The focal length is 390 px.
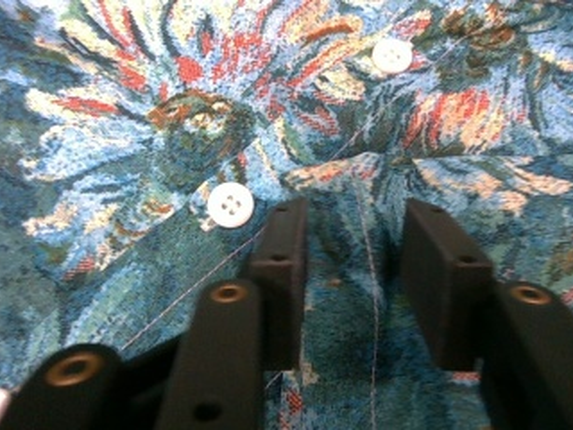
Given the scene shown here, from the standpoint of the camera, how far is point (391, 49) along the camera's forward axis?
125mm

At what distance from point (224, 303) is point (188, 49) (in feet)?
0.306

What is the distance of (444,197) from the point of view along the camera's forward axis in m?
0.113

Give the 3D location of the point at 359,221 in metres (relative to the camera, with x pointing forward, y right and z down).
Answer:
(0.111, 0.021, 0.002)

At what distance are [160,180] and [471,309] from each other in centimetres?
8.8

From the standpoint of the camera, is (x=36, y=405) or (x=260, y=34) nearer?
(x=36, y=405)

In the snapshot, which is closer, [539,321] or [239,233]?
[539,321]

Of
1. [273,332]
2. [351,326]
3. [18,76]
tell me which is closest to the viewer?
[273,332]

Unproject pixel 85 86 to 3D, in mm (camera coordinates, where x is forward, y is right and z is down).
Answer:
(124, -62, -40)

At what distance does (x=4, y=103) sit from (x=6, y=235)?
42 millimetres

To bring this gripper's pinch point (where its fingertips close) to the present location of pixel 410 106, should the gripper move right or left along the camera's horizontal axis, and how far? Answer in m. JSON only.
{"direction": "right", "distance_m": 0.022}

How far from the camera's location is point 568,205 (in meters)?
0.112

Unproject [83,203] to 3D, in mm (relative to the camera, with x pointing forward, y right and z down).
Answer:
(114, -57, -3)

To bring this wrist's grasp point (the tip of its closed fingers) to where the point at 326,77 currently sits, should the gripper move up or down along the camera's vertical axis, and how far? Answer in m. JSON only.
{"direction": "up", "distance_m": 0.052}

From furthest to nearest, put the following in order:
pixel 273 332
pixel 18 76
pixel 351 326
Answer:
pixel 18 76 > pixel 351 326 > pixel 273 332

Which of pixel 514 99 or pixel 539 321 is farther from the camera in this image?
pixel 514 99

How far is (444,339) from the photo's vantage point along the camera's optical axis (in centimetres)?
7.1

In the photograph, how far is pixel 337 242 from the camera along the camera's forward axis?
11.0cm

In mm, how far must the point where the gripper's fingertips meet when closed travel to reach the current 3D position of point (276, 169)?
30

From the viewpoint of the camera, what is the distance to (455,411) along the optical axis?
9.9 cm

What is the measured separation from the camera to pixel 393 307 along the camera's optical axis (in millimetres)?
105

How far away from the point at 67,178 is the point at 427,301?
104 mm

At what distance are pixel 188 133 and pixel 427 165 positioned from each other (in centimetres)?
7.2

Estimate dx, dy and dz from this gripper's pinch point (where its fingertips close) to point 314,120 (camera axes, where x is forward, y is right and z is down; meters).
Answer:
(0.008, -0.009, -0.037)

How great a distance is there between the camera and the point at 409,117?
11.9cm

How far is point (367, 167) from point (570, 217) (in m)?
0.064

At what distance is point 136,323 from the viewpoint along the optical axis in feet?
0.346
